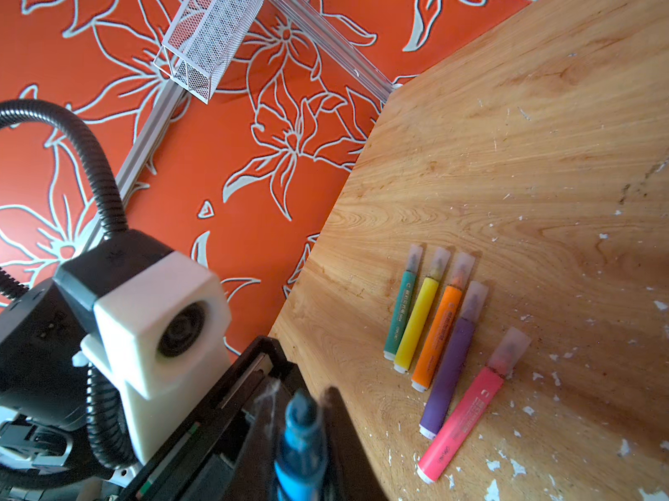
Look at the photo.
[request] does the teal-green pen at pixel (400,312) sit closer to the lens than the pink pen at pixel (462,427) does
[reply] nope
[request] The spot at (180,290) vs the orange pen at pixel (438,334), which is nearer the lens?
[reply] spot at (180,290)
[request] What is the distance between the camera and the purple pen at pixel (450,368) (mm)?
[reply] 263
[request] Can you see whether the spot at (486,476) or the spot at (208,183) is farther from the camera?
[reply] spot at (208,183)
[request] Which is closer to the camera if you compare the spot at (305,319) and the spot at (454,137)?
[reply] spot at (454,137)
